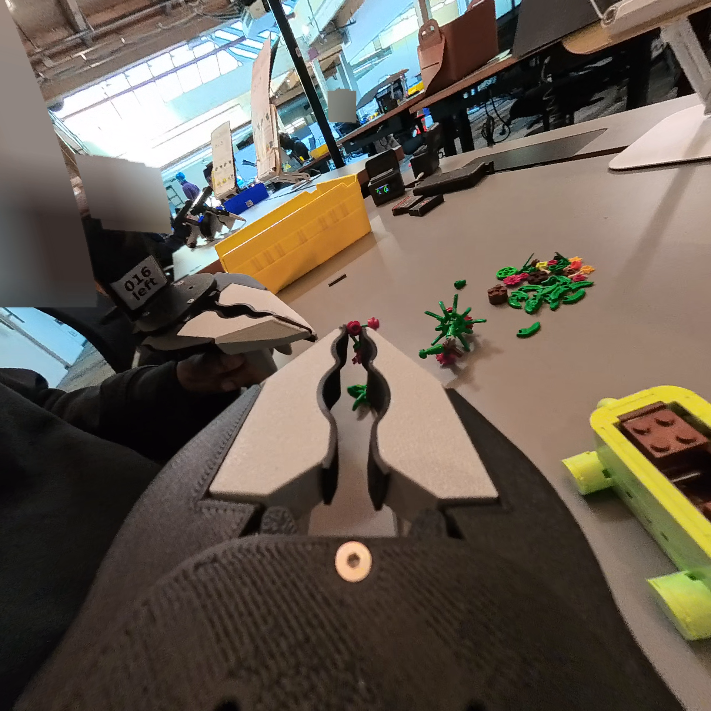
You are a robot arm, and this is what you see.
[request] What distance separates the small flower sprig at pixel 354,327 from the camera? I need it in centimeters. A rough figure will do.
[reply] 14 centimeters
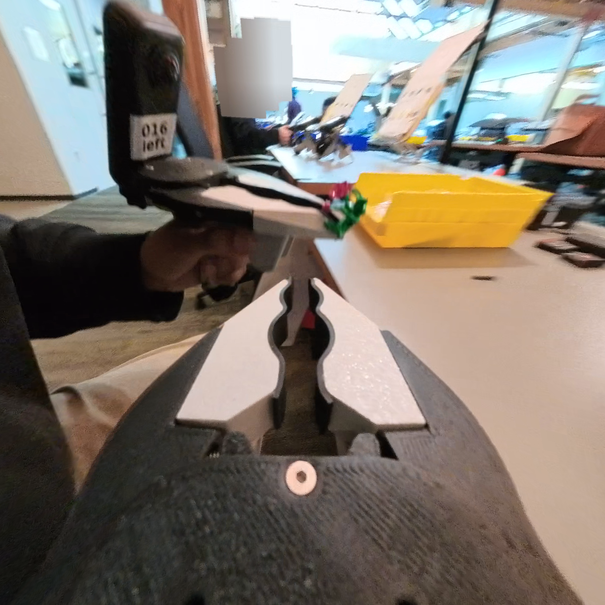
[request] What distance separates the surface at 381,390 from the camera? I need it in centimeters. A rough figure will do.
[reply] 7 centimeters
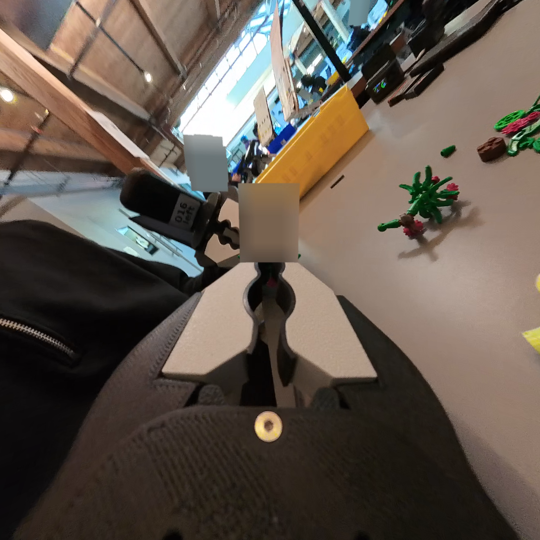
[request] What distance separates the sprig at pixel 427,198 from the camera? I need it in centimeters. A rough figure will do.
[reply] 18 centimeters
